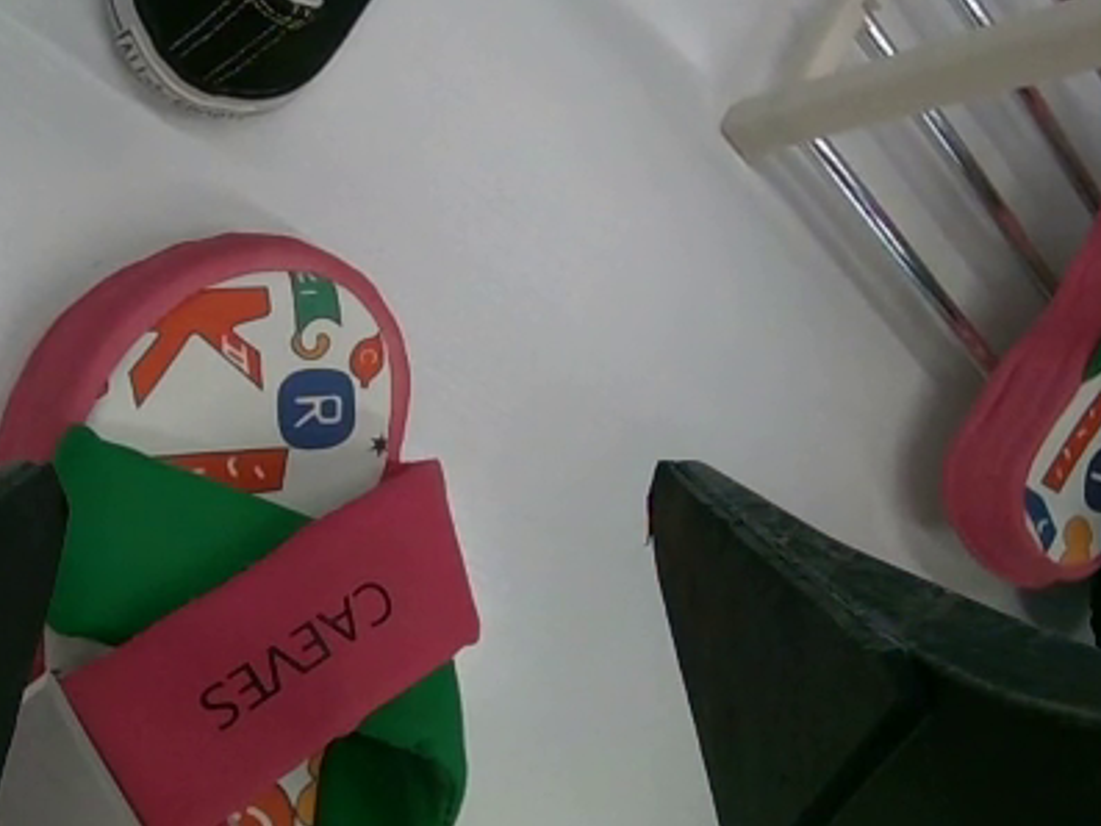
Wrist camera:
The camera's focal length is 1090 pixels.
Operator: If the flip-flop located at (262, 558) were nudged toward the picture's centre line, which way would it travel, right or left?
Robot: right
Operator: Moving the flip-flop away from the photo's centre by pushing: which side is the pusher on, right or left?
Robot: right
